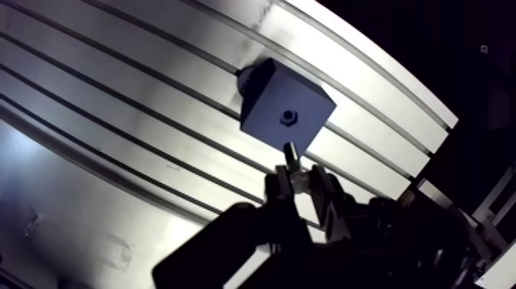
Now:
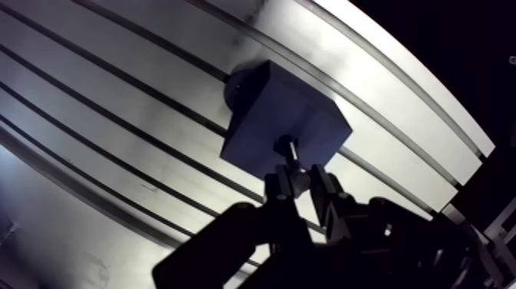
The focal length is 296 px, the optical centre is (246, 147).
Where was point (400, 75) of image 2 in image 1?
[373, 65]
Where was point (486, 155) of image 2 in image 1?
[451, 127]
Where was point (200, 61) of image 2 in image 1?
[216, 60]
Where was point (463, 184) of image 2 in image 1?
[434, 151]
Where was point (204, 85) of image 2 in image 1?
[220, 78]
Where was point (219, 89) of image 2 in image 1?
[232, 81]
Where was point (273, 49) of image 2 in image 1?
[274, 49]
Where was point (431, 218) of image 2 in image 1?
[409, 183]
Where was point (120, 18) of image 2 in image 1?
[149, 25]
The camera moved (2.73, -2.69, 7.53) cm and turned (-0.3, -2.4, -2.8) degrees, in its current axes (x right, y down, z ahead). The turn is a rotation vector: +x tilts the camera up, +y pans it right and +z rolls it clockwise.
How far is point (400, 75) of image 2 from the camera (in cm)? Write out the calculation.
Match in image 1: (373, 65)
Lens distortion: too large to triangulate
Depth ≈ 26.1 cm
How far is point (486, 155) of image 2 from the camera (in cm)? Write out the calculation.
Match in image 1: (451, 127)
Lens distortion: too large to triangulate
Depth ≈ 28.4 cm
